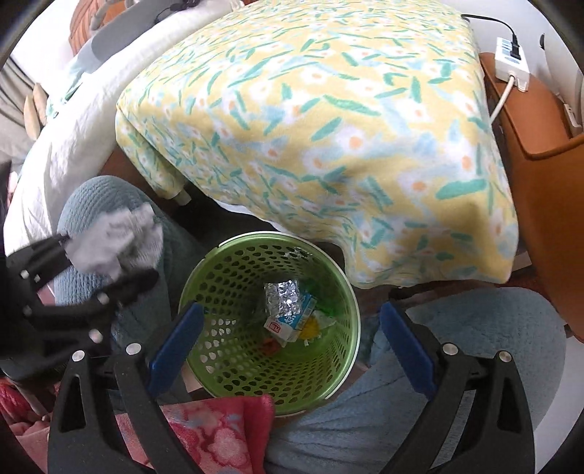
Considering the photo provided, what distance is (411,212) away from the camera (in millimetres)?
101

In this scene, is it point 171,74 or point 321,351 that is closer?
point 171,74

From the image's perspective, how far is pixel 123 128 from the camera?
224 mm

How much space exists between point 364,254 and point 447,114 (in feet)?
0.409

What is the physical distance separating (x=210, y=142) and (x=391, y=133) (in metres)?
0.142

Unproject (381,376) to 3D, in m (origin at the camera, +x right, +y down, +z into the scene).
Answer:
(0.070, 0.107, 0.142)

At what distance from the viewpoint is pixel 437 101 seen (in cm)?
8.3

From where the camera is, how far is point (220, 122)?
134 mm

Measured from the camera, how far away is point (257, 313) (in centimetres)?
52.1

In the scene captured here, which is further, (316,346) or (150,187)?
(316,346)

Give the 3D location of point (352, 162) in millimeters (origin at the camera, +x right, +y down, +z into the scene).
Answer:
(30, -38, 102)

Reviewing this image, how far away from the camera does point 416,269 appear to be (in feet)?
0.477

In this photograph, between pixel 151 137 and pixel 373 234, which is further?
pixel 151 137

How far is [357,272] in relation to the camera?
212 millimetres

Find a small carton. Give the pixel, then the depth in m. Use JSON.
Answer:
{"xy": [292, 323], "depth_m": 0.478}

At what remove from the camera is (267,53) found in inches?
4.99

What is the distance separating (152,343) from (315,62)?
0.564ft

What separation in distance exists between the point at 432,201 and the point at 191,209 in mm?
385
